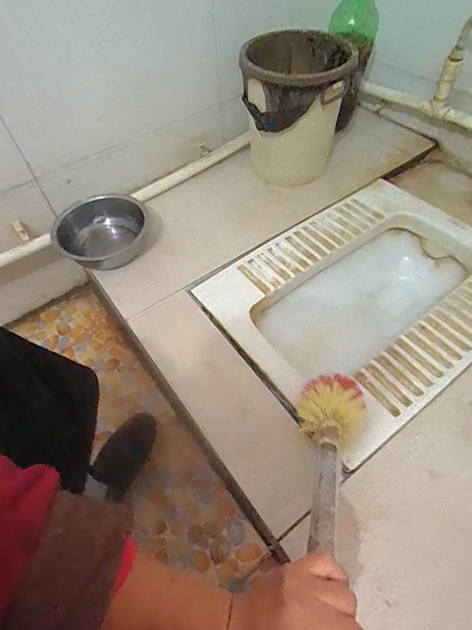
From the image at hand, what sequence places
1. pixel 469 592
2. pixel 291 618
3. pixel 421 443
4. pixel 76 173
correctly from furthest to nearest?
pixel 76 173 > pixel 421 443 > pixel 469 592 > pixel 291 618

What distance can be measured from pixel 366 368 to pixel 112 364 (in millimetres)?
552

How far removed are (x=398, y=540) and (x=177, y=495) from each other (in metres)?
0.38

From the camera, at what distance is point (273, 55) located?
735mm

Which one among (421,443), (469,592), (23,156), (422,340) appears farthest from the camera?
(23,156)

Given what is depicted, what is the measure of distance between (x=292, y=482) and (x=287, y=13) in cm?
107.2

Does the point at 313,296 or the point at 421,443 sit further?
the point at 313,296

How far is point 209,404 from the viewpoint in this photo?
1.847 feet

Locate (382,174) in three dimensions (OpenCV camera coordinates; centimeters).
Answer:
(35.2, -33.7, 86.8)

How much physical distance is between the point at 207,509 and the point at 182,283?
1.354 ft

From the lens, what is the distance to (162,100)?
76.6 cm

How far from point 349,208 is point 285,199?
0.470ft

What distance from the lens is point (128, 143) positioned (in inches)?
30.76

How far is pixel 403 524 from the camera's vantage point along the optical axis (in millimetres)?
450

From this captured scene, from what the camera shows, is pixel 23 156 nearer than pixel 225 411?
No

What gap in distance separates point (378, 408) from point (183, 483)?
37.8cm

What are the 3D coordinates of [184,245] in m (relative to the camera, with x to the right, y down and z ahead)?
(-0.106, -0.143, 0.744)

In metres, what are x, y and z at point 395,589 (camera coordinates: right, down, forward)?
(0.182, 0.312, 0.411)

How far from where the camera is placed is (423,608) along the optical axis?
40.2 centimetres

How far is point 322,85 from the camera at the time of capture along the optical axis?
65.4 cm

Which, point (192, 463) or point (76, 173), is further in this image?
point (76, 173)

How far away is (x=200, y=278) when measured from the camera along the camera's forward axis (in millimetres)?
694

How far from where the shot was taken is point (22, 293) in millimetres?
866
